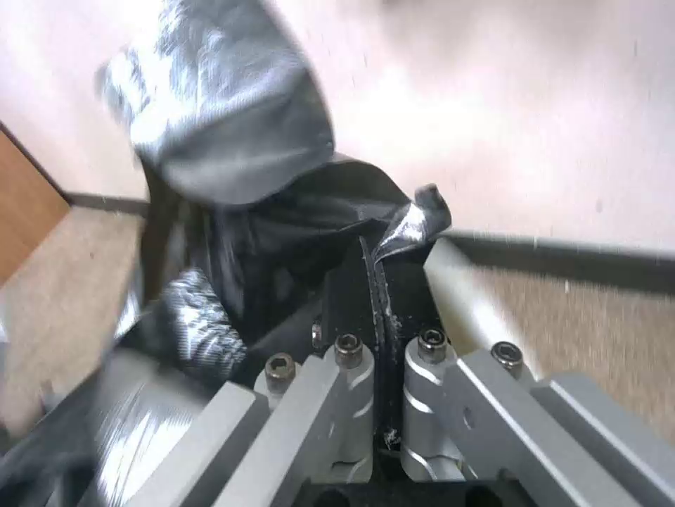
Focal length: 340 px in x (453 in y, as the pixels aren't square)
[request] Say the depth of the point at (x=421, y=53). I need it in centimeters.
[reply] Maybe 41.2 centimeters.
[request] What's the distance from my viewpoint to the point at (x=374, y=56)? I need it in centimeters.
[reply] 44.1 centimeters or so.
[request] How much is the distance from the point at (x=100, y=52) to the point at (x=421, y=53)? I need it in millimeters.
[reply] Somewhere around 640 millimeters.
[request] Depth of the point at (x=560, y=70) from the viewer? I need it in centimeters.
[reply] The depth is 36.0 centimeters.
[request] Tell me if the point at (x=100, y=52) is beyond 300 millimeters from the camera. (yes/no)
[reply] Yes.
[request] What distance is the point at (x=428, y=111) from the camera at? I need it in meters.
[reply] 0.455 meters or so.
